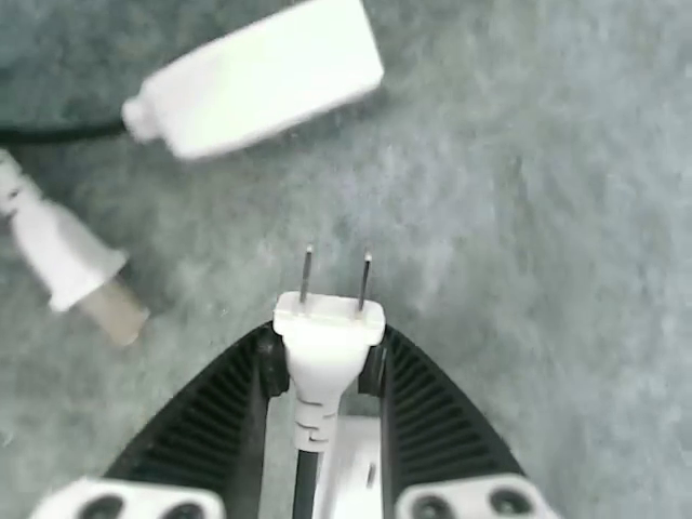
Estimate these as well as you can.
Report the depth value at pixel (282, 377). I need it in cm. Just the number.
12.1
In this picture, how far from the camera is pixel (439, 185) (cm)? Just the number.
13.9
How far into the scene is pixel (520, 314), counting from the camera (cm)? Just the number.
15.3
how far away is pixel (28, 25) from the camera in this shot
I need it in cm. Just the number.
11.4
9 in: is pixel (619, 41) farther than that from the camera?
nope
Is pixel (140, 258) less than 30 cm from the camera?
yep
